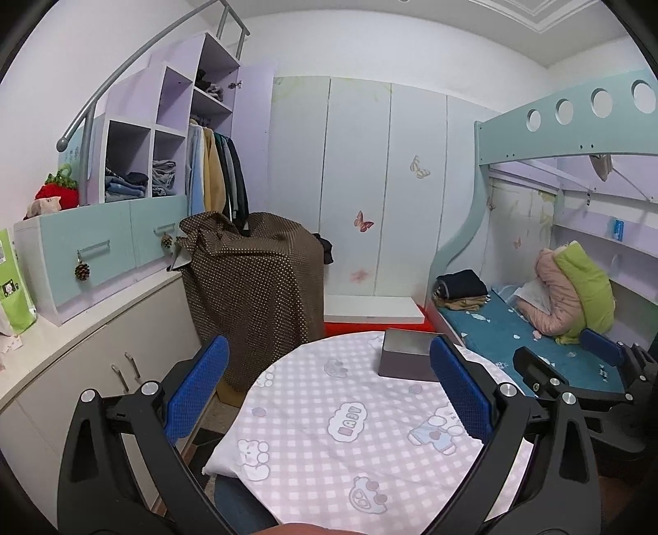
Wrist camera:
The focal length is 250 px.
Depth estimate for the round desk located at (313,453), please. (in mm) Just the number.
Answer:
302
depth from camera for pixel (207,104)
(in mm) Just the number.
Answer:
1084
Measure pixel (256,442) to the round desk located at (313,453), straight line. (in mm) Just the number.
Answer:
89
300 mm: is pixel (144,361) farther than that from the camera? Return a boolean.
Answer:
true
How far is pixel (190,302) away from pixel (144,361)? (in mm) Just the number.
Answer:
358
